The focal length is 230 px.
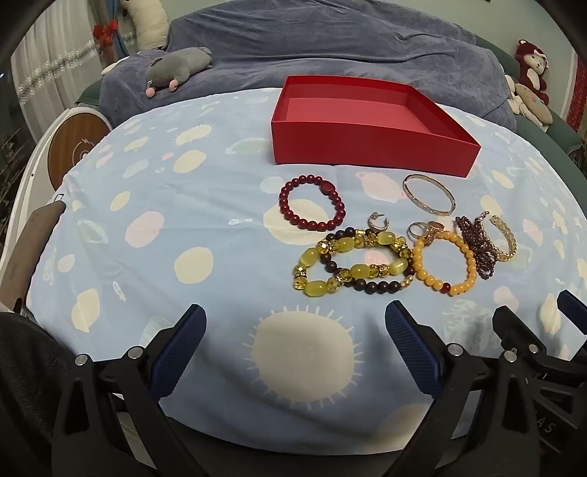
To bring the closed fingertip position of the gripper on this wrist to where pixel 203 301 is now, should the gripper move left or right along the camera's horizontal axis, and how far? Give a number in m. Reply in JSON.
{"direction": "left", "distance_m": 0.062}

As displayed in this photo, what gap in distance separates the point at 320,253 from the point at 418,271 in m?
0.075

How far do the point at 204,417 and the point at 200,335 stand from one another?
55 millimetres

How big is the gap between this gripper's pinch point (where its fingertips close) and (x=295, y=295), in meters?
0.014

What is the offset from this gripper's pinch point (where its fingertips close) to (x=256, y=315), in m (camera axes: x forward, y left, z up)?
(0.006, 0.023, -0.014)

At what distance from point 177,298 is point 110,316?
0.223 ft

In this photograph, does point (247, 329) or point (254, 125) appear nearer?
point (247, 329)

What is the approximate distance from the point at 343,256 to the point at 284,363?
0.085m

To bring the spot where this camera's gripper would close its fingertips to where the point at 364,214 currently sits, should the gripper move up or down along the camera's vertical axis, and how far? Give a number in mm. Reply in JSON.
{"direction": "up", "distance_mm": 55}

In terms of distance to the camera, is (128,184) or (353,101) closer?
(128,184)

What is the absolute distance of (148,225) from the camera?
0.621 ft

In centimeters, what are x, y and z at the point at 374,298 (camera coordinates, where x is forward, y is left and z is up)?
(14.0, -5.3, -4.0)

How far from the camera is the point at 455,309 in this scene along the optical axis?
127 mm

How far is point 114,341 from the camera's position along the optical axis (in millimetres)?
118

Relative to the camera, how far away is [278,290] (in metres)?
0.147

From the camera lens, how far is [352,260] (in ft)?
0.521

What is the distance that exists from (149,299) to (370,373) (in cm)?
16.1

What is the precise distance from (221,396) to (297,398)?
0.045 m

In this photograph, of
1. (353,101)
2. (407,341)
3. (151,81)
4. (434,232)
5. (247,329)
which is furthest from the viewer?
(151,81)

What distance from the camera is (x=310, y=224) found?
17.6cm

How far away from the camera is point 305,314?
136mm

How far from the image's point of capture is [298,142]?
8.21 inches

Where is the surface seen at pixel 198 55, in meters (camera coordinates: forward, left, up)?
(0.827, 0.510, 0.972)

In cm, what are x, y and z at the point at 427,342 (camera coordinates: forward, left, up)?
(7.0, -5.2, -4.1)

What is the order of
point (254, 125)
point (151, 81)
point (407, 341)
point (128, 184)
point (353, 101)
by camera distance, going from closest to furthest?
point (407, 341) < point (128, 184) < point (254, 125) < point (353, 101) < point (151, 81)

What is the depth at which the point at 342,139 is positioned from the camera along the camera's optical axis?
203 millimetres

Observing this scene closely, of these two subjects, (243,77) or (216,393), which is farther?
(243,77)
